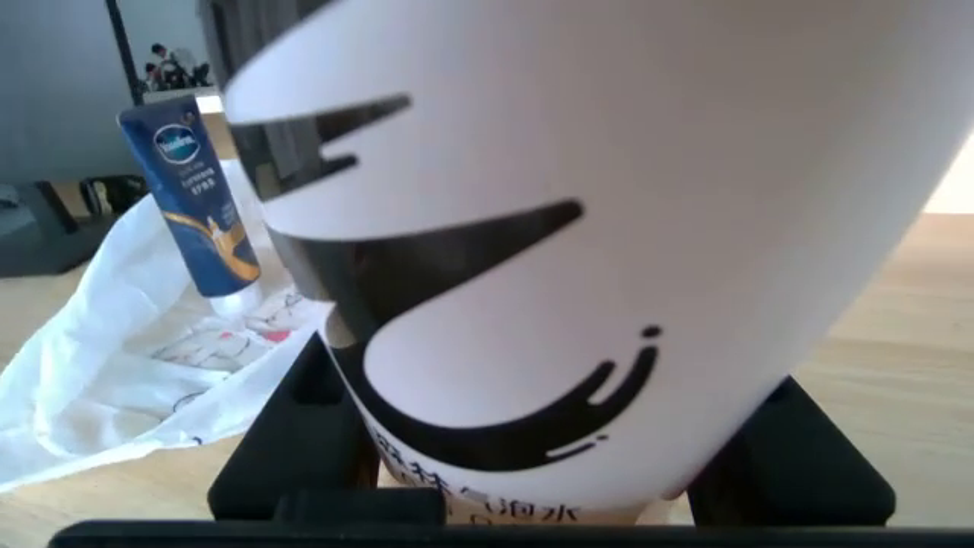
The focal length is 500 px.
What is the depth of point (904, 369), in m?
0.316
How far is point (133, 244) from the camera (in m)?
0.448
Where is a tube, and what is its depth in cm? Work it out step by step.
Location: (197, 191)
Edges: (154, 102), (236, 315)
Apparent size = √((236 - 154)² + (315 - 102)²) = 228 px
Physical size ≈ 19.3 cm
Depth = focal length · physical size / apparent size = 500 · 19.3 / 228 = 42.3 cm
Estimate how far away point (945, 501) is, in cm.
23.6
